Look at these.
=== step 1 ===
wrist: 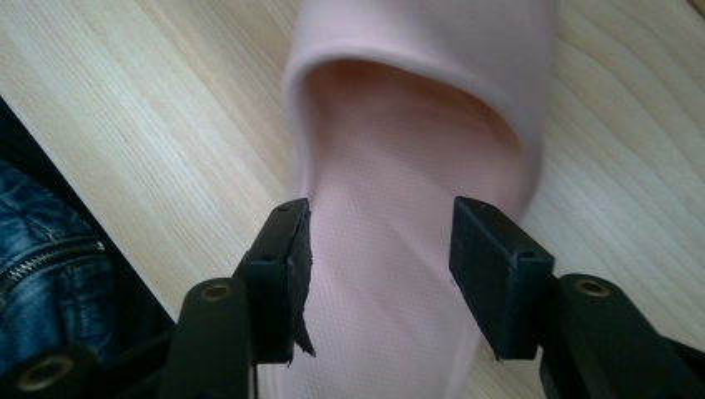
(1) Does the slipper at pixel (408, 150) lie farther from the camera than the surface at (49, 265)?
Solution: Nope.
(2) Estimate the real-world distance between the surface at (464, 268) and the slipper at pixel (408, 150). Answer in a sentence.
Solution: A straight line from the surface at (464, 268) to the slipper at pixel (408, 150) would be 8.4 cm long.
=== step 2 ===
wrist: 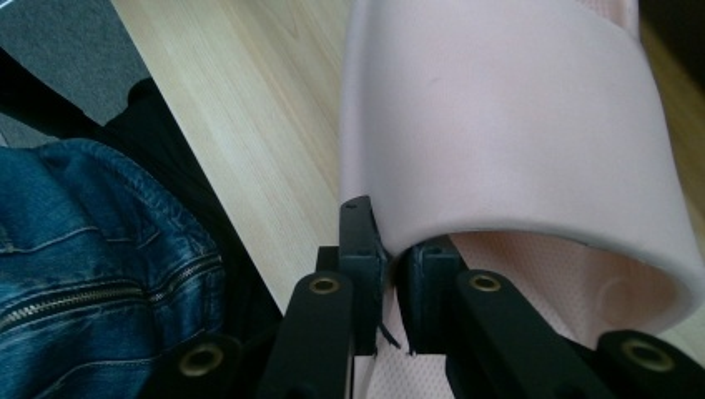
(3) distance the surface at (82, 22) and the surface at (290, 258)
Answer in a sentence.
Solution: Measured in 3D, the distance from the surface at (82, 22) to the surface at (290, 258) is 123.2 cm.
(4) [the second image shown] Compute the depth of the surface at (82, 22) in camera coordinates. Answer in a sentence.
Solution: From the lens, the surface at (82, 22) is about 107.2 cm away.
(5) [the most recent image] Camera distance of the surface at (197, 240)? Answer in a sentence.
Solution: From the look of it, the surface at (197, 240) is 34.0 cm from the camera.
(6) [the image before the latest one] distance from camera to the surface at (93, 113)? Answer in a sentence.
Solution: The surface at (93, 113) appears at a camera distance of 17.8 cm.
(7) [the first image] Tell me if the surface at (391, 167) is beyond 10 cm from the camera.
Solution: Yep.
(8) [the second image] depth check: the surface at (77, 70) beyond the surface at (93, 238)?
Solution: Yep.
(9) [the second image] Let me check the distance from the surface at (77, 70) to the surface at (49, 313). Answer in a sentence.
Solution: The surface at (77, 70) and the surface at (49, 313) are 113.4 cm apart.
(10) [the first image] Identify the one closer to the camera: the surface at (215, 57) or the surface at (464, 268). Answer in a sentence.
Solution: Of the surface at (464, 268) and the surface at (215, 57), the one nearer the lens is the surface at (464, 268).
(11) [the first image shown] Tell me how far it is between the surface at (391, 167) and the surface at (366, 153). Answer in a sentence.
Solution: The surface at (391, 167) and the surface at (366, 153) are 1.3 cm apart.
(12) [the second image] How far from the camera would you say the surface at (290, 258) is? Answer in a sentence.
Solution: The z-distance from the camera to the surface at (290, 258) is 28.8 cm.
